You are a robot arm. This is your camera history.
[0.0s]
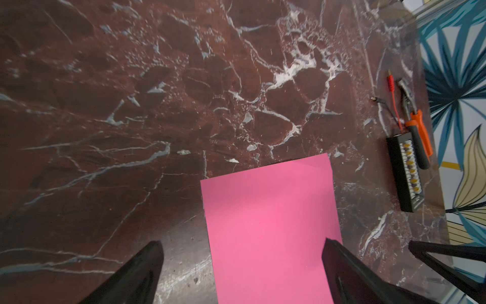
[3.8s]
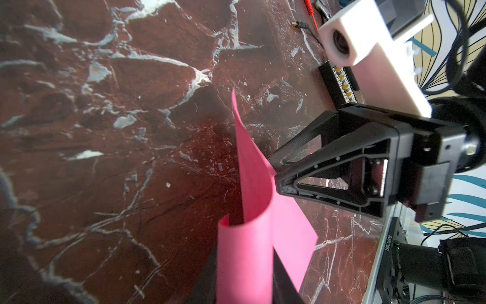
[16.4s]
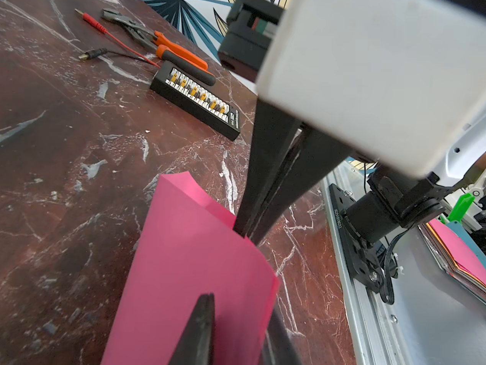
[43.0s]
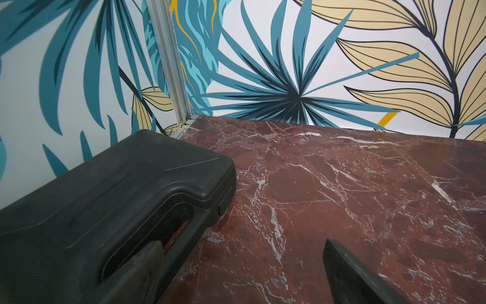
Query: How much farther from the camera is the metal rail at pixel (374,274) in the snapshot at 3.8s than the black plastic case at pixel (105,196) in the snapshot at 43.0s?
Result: 4.2 inches
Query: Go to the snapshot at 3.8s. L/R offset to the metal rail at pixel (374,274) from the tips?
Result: Right: 8.8 inches
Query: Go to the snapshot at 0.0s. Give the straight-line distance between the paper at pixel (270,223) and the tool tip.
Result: 4.2 inches
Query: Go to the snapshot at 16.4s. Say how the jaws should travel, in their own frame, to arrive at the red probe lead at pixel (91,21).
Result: Left: 7.9 inches / up: 3.3 inches / forward: 13.8 inches
